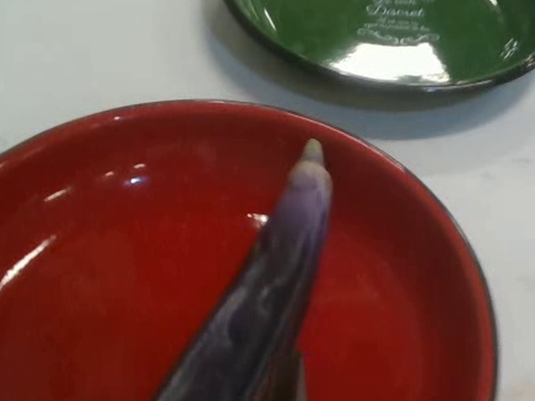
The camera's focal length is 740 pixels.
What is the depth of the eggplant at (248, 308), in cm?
30.5
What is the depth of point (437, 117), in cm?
43.6
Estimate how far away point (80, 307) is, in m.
0.327
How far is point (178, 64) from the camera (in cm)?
43.9
